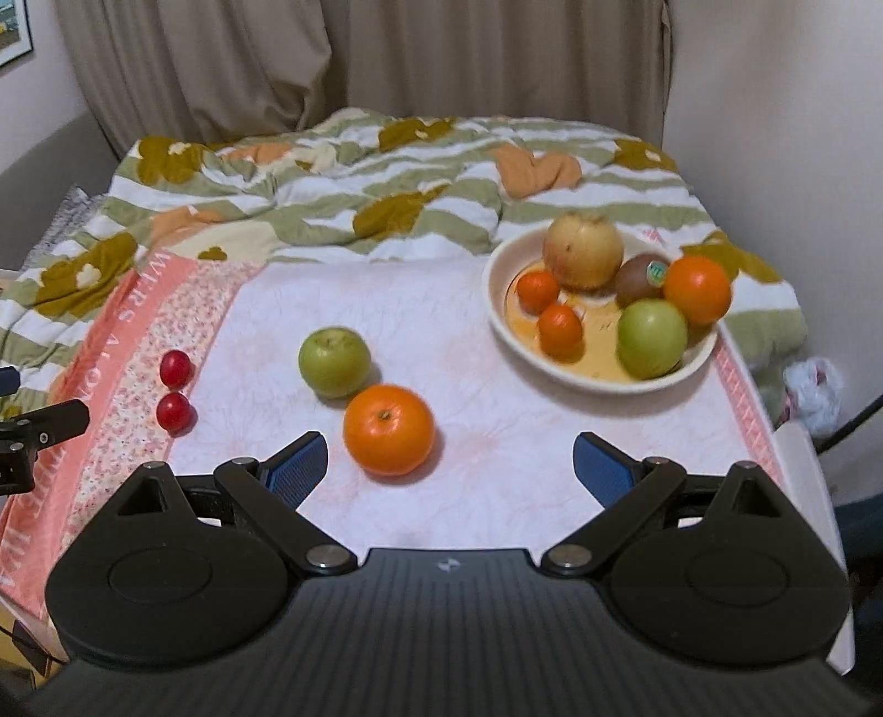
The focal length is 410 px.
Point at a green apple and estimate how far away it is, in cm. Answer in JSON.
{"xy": [332, 357], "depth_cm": 26.9}
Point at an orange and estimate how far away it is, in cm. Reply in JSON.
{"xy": [387, 422], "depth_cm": 23.4}
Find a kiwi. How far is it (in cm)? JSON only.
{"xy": [639, 277], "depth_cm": 30.6}
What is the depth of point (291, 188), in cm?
87.3
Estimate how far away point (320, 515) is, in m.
0.236
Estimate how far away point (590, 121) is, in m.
1.272
